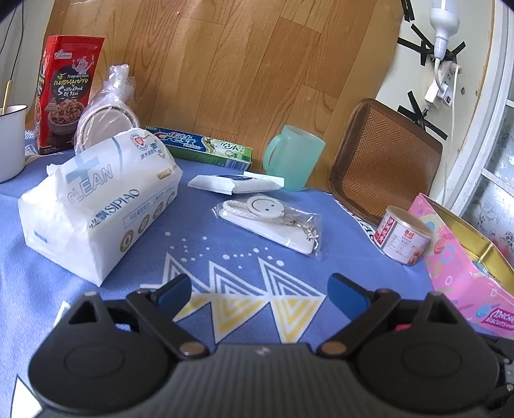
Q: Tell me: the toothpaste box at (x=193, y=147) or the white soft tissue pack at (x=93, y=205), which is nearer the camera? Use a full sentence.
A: Out of the toothpaste box at (x=193, y=147) and the white soft tissue pack at (x=93, y=205), closest to the camera is the white soft tissue pack.
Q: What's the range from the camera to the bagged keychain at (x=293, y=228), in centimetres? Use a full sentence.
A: The distance between the lens and the bagged keychain at (x=293, y=228) is 25.8 centimetres.
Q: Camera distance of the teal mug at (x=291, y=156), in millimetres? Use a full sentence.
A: The distance from the camera to the teal mug at (x=291, y=156) is 374 millimetres.
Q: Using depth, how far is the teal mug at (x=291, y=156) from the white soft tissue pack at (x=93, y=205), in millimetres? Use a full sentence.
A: The distance from the teal mug at (x=291, y=156) to the white soft tissue pack at (x=93, y=205) is 309 millimetres.
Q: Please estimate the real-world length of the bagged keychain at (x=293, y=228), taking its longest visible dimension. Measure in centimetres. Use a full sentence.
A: Based on the photo, the length of the bagged keychain at (x=293, y=228) is estimated at 11.4 centimetres.
